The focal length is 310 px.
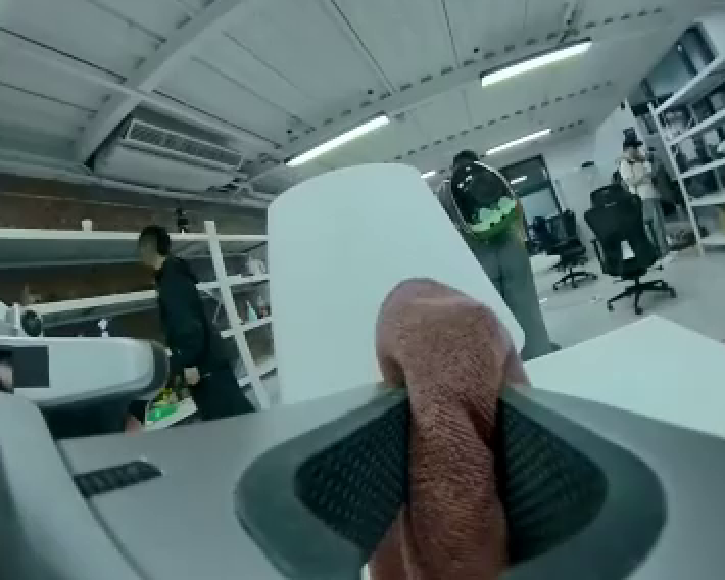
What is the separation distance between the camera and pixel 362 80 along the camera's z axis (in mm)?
2652

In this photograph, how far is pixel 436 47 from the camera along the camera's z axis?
2.278 m

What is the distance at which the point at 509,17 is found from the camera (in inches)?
73.88

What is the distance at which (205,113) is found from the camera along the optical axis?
261.2 centimetres

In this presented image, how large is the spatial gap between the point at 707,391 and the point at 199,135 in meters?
3.601

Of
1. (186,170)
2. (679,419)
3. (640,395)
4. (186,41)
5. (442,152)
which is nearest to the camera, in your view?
(679,419)

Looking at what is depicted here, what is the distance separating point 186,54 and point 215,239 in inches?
64.76

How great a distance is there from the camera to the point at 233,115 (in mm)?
2796

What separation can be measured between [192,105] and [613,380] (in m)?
3.361

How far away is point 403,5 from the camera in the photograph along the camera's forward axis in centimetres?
171.8

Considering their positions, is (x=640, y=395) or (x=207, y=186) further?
(x=207, y=186)

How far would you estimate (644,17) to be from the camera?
1.594 meters

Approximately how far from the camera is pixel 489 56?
96.89 inches

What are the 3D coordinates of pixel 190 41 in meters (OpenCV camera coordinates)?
(-1.169, -1.424, 1.504)

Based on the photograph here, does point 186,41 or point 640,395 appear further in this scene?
point 186,41

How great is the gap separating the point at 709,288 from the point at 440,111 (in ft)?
12.217

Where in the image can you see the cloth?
(440,433)

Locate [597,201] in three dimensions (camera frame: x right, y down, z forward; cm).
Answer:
(201.0, -72.1, 207.4)
